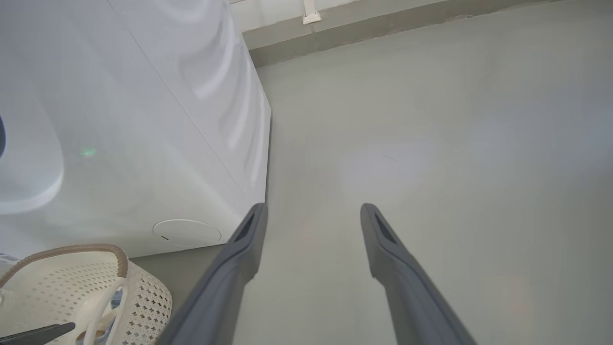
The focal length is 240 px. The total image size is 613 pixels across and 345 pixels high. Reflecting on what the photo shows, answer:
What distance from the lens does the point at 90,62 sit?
0.160 m

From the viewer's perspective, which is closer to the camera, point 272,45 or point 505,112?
point 505,112

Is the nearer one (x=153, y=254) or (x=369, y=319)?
(x=369, y=319)

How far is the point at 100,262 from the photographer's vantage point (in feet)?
1.197

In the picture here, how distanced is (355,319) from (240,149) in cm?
30.0

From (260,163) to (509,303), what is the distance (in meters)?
0.428

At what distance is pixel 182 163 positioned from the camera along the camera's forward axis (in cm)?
24.6

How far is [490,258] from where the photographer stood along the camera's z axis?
30.7cm

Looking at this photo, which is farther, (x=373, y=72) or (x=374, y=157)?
(x=373, y=72)

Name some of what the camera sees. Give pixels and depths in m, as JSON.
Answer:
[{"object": "basket", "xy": [143, 287], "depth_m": 0.333}, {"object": "wall baseboard", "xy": [382, 28], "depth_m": 0.746}]

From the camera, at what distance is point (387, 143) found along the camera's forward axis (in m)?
0.477

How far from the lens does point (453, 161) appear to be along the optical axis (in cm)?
41.2

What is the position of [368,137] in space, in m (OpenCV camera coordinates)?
(0.136, -0.073, 0.501)

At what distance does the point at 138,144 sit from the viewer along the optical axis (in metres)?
0.220

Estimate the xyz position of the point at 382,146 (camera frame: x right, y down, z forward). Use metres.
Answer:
(0.157, -0.051, 0.476)

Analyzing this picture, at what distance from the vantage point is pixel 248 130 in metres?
0.432

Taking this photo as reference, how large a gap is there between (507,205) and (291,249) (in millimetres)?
340

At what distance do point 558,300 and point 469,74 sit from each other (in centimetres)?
48.2
